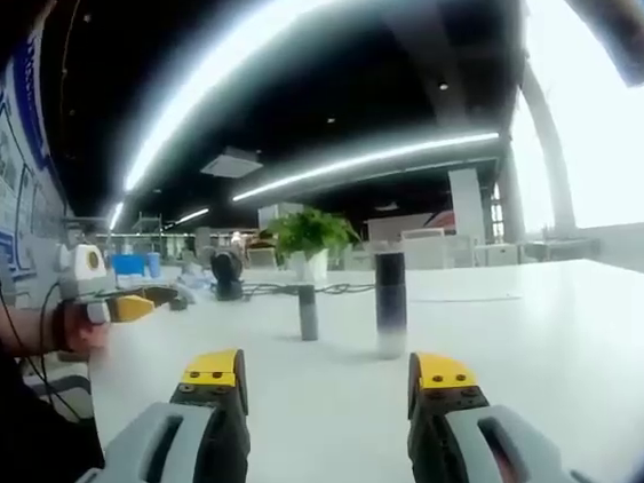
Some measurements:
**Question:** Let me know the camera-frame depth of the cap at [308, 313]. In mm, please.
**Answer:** around 337 millimetres

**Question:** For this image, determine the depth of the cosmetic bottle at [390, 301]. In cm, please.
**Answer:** around 25.6 centimetres

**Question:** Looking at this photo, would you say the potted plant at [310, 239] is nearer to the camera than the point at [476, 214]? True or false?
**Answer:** true

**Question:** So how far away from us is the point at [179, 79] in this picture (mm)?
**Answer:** around 1897 millimetres

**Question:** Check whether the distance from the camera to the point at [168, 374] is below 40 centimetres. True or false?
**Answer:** true

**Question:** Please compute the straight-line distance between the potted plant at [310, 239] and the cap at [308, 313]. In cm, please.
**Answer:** around 65.6 centimetres

